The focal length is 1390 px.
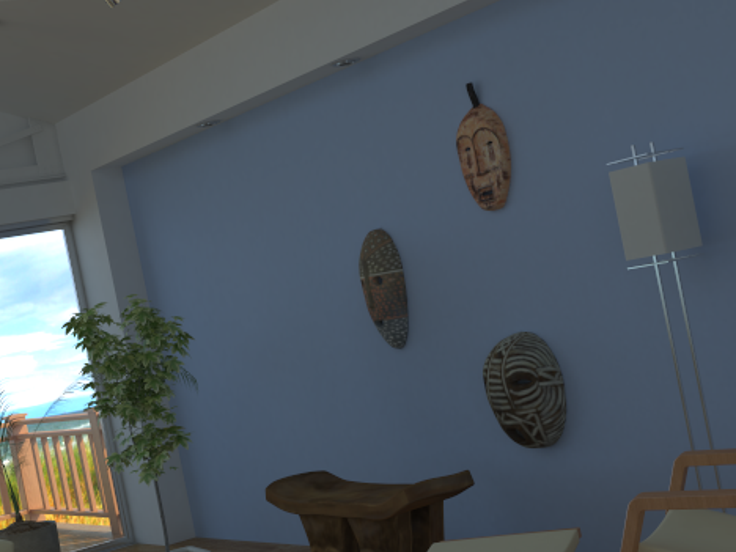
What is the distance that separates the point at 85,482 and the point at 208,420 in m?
0.98

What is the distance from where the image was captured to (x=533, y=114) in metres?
5.37

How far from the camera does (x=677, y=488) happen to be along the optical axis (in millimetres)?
3983

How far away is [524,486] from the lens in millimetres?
5723

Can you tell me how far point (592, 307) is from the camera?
17.3ft

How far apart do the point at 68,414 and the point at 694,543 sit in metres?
5.13

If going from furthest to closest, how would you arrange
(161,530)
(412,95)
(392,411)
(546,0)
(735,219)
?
(161,530) → (392,411) → (412,95) → (546,0) → (735,219)

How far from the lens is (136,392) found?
19.6 feet

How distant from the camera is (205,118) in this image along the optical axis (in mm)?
6840

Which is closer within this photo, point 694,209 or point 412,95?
point 694,209

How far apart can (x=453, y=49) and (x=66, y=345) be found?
11.5ft

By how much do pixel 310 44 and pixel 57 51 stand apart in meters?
1.64

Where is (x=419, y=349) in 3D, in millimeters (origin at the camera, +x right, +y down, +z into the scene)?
(218, 323, 6125)

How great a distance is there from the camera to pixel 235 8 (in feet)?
20.8

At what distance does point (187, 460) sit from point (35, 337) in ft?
3.79

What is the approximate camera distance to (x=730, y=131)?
4688 mm

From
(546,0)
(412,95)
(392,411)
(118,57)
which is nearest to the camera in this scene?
(546,0)

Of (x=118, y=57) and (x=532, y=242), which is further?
(x=118, y=57)

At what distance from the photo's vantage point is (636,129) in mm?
4993

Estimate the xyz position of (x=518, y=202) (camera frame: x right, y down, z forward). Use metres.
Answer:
(0.57, -0.28, 5.50)

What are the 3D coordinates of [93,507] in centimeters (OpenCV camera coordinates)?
(-162, 137, 811)

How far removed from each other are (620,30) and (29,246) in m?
4.26

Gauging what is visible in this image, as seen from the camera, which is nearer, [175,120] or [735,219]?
[735,219]
